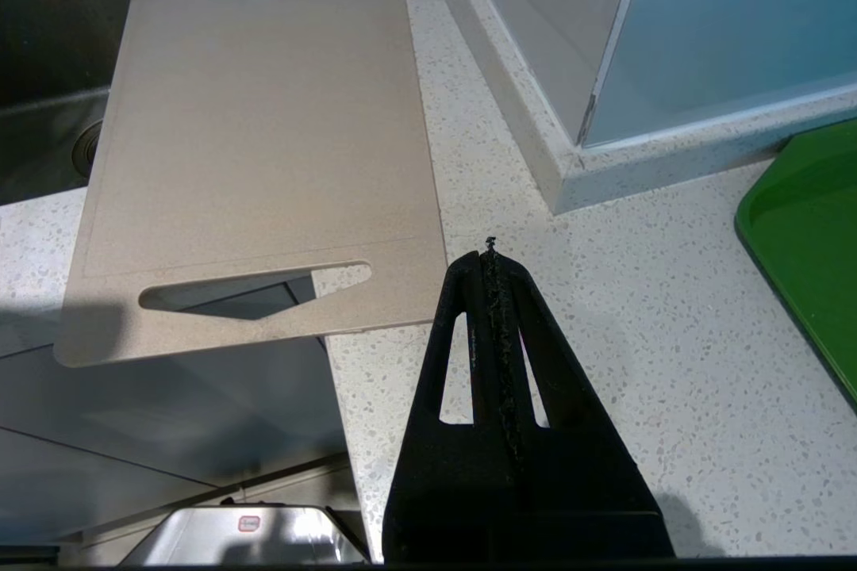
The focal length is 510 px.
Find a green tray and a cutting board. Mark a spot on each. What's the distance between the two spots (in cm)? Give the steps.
Green tray: at (839, 216), depth ~ 35.2 cm
Cutting board: at (261, 179), depth ~ 37.5 cm
Gap across the image ~ 41.1 cm
Depth gap = 37.5 - 35.2 = 2.3 cm
Distance = sqrt(gap across the image**2 + depth gap**2) = sqrt(41.1**2 + 2.3**2) = 41.2 cm
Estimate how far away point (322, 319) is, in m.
0.326
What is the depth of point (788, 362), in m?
0.307
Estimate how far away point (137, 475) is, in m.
0.786
